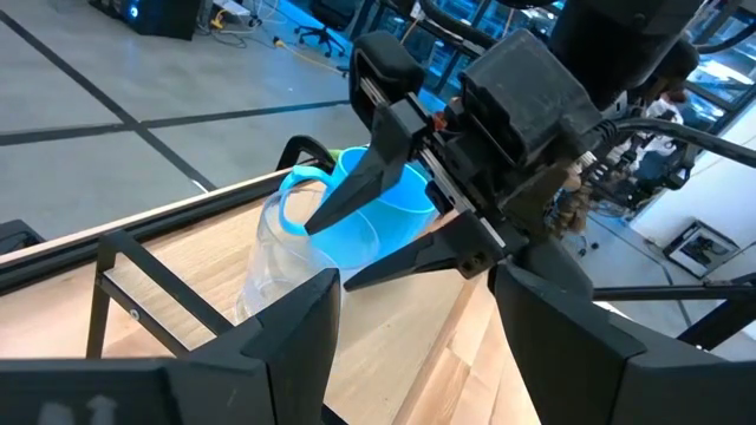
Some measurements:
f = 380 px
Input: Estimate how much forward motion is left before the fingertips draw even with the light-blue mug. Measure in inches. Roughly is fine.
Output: about 7 inches
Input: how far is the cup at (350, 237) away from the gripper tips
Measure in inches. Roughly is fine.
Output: about 7 inches
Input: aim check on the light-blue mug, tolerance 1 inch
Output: no
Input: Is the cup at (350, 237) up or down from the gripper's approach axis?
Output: down
